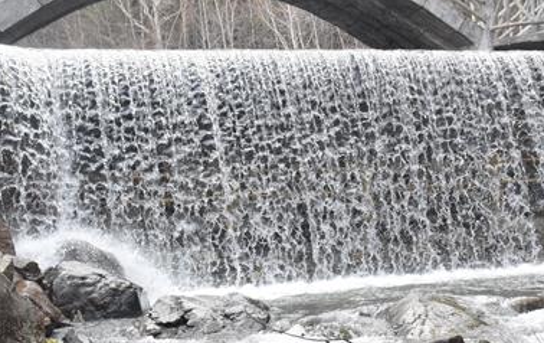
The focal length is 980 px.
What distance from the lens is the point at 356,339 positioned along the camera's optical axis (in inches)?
323

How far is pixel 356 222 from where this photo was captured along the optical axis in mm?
14394

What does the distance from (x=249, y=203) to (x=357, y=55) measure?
3.10 meters

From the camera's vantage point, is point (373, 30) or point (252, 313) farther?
point (373, 30)

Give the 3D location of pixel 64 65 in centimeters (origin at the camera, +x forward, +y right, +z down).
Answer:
(1426, -295, -151)

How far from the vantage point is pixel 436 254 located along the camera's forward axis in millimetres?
14546

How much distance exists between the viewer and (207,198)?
45.6 ft

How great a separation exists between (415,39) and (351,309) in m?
13.3

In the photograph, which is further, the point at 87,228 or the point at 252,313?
the point at 87,228

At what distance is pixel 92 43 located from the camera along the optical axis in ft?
136

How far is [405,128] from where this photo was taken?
15194 mm

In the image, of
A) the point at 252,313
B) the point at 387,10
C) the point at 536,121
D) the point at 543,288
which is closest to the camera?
the point at 252,313

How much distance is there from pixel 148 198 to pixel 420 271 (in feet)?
13.4

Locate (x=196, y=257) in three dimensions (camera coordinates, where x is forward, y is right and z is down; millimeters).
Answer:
(13529, -1024, 1170)

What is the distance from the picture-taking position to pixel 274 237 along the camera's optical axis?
45.5ft

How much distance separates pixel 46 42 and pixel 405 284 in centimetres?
3124

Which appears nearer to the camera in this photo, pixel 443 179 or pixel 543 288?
pixel 543 288

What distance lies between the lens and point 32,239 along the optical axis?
13.0 meters

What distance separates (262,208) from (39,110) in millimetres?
3364

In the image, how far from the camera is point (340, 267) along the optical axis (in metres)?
14.0

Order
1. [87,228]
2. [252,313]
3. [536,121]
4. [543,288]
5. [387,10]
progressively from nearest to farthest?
[252,313], [543,288], [87,228], [536,121], [387,10]

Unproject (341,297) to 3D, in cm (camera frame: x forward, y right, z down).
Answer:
(1155, 83, 149)

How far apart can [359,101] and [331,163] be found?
117 cm
